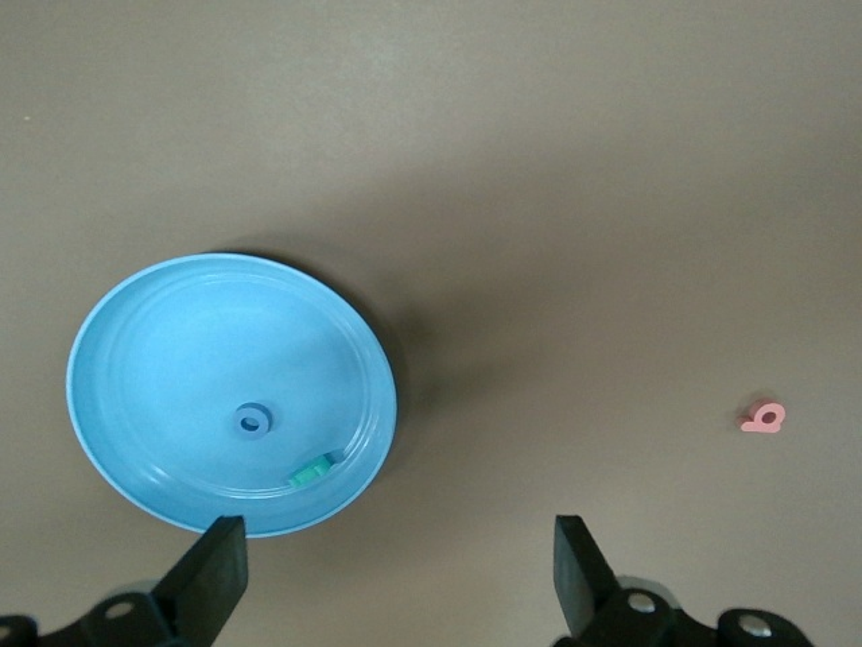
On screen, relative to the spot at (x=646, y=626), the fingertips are higher.
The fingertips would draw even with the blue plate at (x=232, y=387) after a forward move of 7 inches.
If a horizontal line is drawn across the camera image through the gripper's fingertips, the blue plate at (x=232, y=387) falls above it.
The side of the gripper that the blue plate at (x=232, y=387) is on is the left.
